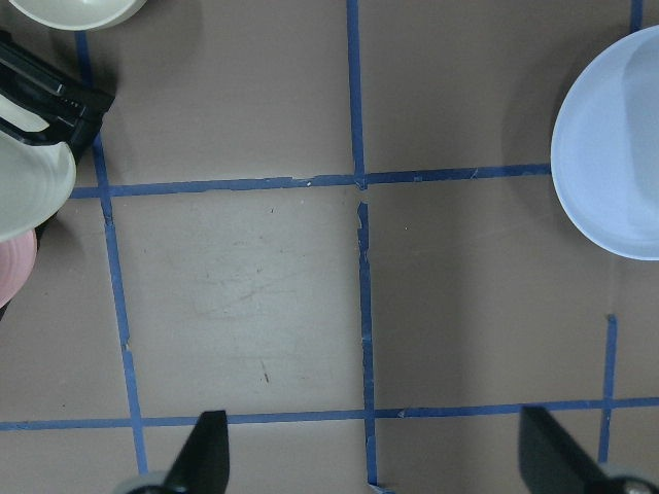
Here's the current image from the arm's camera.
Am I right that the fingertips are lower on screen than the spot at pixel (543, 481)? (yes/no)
No.

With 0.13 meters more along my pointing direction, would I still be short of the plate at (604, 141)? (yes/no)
Yes.

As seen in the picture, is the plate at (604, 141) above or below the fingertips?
Above.

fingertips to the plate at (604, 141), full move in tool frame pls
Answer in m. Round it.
right 0.23, up 0.12, forward 0.29

